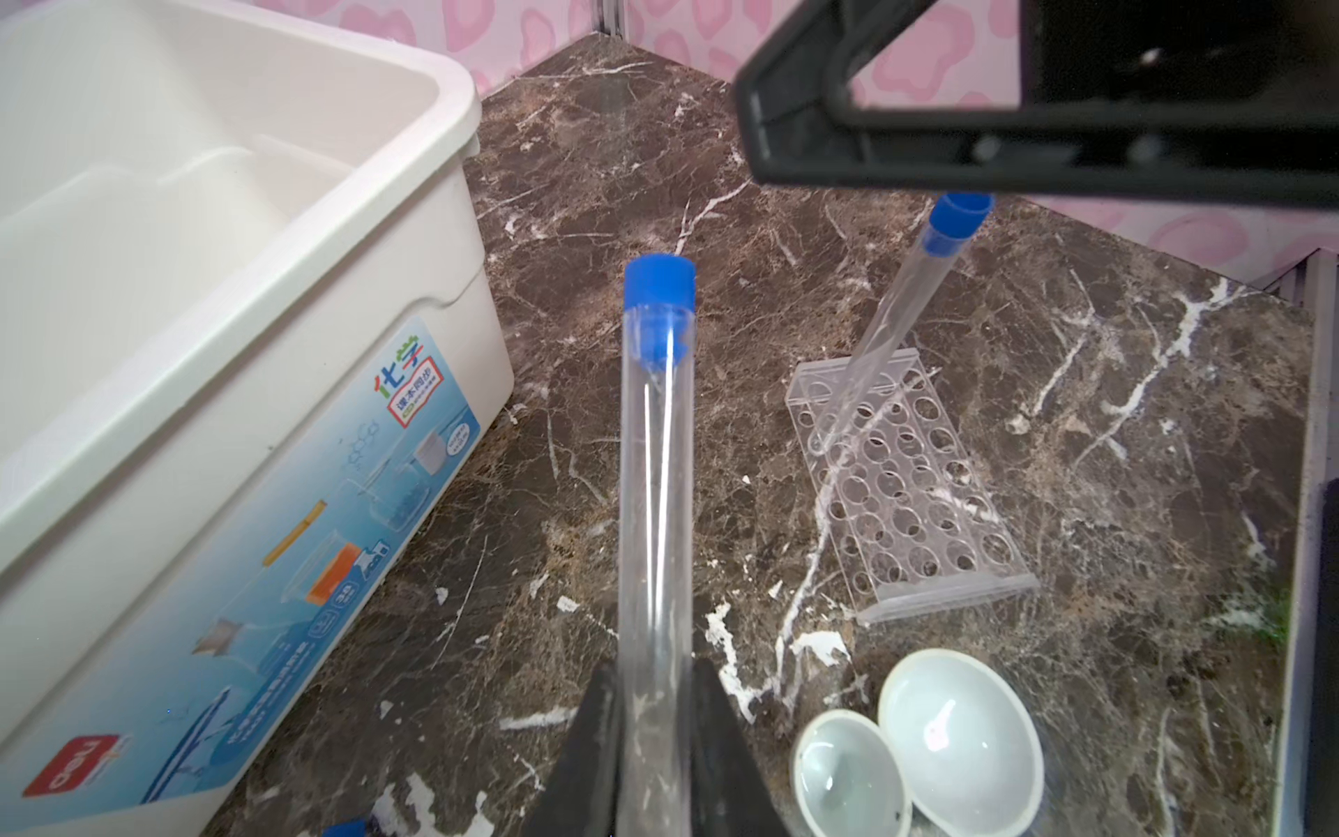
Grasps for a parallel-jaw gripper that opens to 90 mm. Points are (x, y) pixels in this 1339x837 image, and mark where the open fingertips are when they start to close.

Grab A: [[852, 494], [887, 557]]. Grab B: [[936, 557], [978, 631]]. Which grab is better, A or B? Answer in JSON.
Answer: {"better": "B", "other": "misses"}

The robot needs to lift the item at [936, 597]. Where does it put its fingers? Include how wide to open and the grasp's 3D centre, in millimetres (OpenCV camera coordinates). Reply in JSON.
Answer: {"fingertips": [[935, 559], [966, 630]], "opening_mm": 33, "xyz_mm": [153, 85, 240]}

